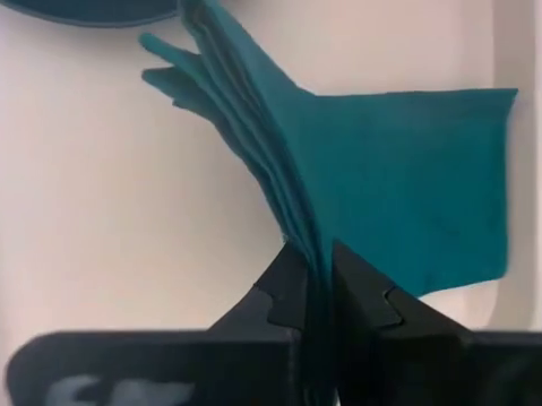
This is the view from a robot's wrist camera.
**The point at 355,122 from the point at 352,373, distance? I need it in inches. Round it.**
6 inches

**Estimate depth: the napkin at 392,180. I need it in inches. Round it.**
8 inches

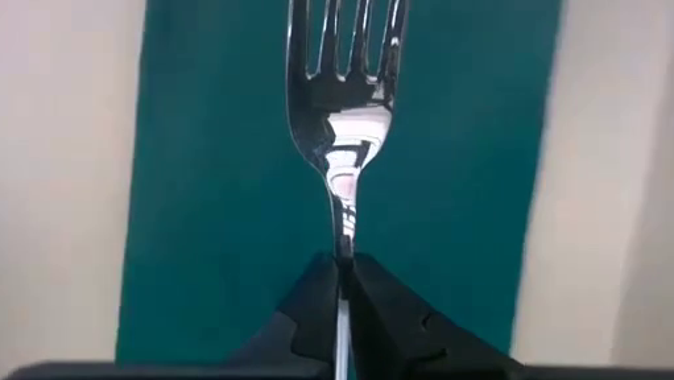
**The point at 362,16 from the napkin at 211,166, distance? I need it in inches. Round it.**
2 inches

**Estimate depth: the napkin at 211,166. I need it in inches. Round it.**
5 inches

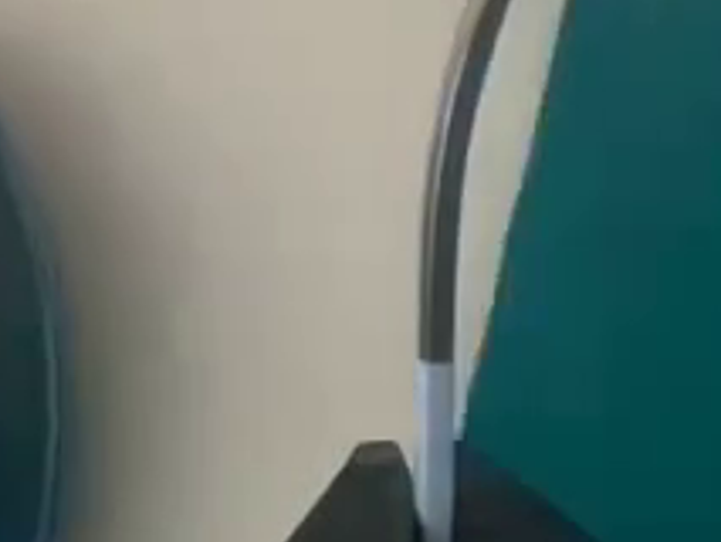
**The point at 424,22 from the point at 137,82, distance? I need it in inches. Round it.**
2 inches

**Estimate depth: the point at 282,66. I need it in inches. Round it.**
8 inches

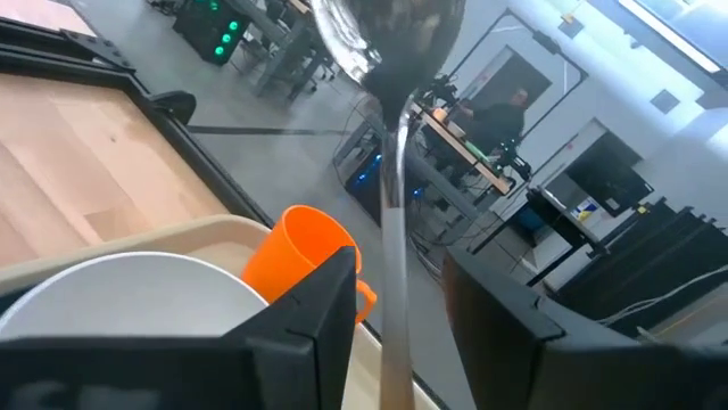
**The point at 668,82 from the point at 445,321, distance? I need it in inches. Round it.**
135 inches

**Estimate depth: the point at 445,321. I need it in inches. Round it.**
92 inches

